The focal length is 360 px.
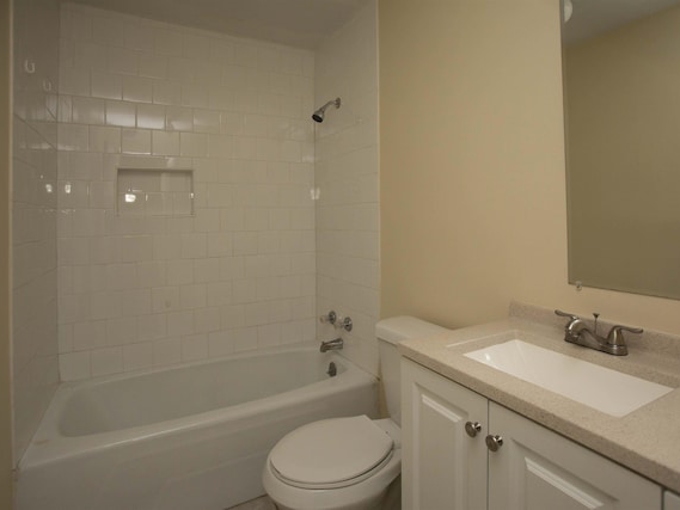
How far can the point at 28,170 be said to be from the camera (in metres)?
1.49

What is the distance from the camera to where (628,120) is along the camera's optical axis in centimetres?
96

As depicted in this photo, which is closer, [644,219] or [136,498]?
[644,219]

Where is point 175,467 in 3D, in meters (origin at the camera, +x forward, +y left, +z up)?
(1.50, 0.68, -0.88)

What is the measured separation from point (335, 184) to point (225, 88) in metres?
0.93

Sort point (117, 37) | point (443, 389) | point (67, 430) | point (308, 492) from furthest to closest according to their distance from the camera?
point (117, 37) → point (67, 430) → point (308, 492) → point (443, 389)

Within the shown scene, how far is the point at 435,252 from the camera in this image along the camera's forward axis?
1.59 metres

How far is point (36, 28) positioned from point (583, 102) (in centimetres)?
218

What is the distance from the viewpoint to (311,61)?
2542 mm

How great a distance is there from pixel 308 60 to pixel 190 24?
765 mm

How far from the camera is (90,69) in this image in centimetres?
201

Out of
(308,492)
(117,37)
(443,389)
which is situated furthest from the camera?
(117,37)

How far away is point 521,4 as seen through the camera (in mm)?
1188

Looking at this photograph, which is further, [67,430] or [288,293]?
[288,293]

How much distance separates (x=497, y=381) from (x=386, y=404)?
3.64 ft

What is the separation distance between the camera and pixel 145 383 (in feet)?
6.92

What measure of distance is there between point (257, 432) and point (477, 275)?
1.19 metres

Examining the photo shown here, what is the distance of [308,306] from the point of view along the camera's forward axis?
261 cm

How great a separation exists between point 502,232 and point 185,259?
1836mm

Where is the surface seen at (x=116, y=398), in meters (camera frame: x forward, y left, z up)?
(2.04, 1.24, -0.80)

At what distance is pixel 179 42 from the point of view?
220 cm

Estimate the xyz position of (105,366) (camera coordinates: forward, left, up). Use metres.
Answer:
(2.09, 1.33, -0.63)

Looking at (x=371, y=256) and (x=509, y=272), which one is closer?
(x=509, y=272)
